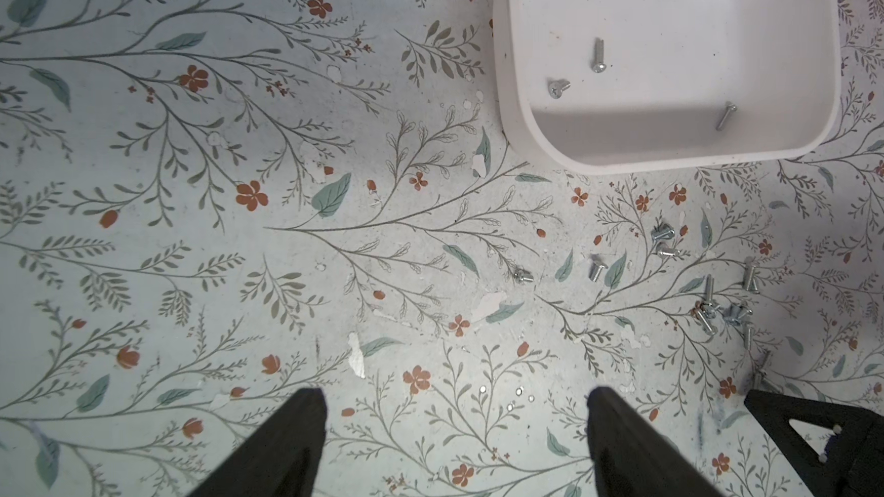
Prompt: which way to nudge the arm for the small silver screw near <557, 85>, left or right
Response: right

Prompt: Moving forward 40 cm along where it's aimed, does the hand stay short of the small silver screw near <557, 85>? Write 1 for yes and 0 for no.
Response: 0

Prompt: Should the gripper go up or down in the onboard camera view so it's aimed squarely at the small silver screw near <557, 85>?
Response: up

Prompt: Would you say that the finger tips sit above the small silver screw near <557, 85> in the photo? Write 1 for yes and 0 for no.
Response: 0

